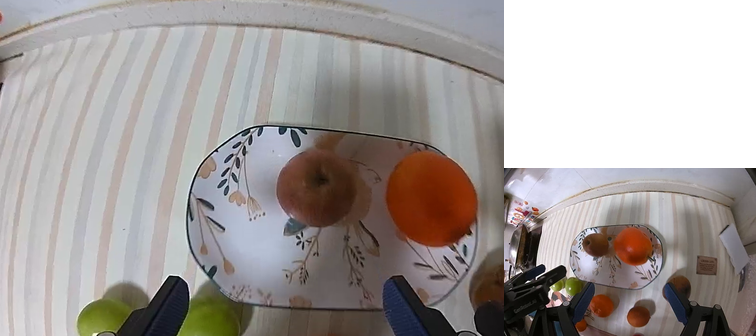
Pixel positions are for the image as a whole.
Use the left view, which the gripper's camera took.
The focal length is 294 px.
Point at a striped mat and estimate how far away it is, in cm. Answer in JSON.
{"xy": [91, 161], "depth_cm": 27.9}
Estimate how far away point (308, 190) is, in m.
0.21
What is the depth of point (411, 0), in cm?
25.4
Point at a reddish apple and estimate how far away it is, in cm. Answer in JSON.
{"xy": [317, 189], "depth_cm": 21.1}
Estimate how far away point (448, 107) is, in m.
0.31
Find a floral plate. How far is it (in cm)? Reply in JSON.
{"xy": [235, 252], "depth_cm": 25.7}
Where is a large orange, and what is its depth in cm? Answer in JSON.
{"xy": [431, 199], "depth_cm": 20.8}
